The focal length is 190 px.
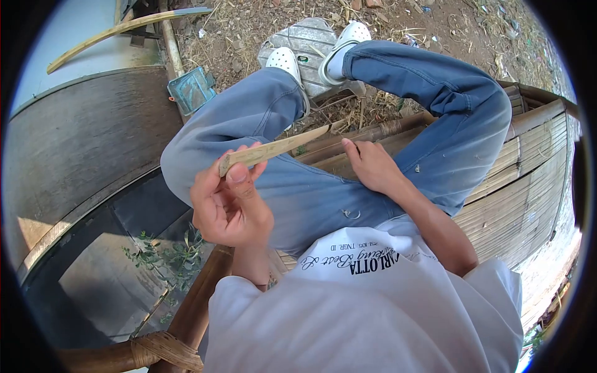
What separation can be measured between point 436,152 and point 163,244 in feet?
3.99

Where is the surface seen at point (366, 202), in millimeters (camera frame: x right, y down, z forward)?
(128, 34, 327)

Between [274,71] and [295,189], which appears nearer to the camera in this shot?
[295,189]

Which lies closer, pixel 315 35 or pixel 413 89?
pixel 413 89

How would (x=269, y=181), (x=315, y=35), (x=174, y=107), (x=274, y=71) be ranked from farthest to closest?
(x=174, y=107) → (x=315, y=35) → (x=274, y=71) → (x=269, y=181)

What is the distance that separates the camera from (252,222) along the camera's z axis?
166mm

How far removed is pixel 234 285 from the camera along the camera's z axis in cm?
26.3

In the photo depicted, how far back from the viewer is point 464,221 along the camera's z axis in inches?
16.02

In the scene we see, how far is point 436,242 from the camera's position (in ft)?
0.80

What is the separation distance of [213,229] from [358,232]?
23.2 centimetres

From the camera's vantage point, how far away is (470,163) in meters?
0.24

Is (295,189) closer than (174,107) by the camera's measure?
Yes

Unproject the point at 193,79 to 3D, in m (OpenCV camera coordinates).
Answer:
(-0.733, -0.743, 1.077)

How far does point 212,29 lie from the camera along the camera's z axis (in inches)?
35.85

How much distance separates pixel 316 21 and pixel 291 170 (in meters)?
0.55

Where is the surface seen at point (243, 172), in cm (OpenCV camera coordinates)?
(-4.0, -0.9, 14.1)

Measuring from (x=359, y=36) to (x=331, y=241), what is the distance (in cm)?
56.7

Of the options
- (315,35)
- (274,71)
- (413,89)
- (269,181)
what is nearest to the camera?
(269,181)

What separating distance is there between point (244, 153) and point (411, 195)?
0.26 meters

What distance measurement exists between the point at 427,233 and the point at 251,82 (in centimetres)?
44.9

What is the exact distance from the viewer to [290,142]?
201mm

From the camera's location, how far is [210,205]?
136mm

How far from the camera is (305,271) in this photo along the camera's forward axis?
0.28 meters
